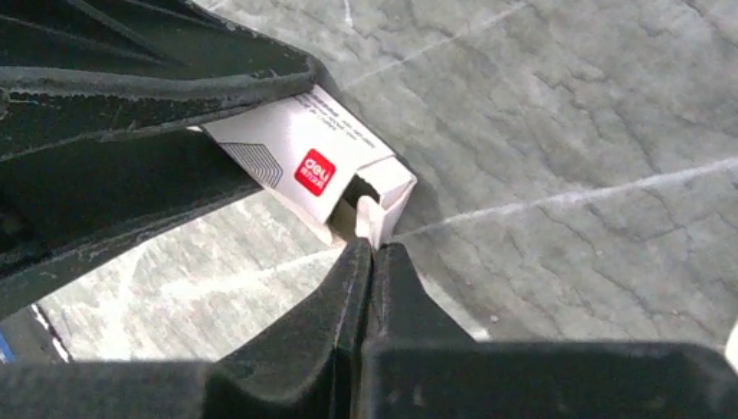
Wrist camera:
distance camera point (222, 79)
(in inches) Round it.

Somewhere near 5 inches.

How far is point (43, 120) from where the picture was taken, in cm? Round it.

Around 10 centimeters.

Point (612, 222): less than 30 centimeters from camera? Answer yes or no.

Yes

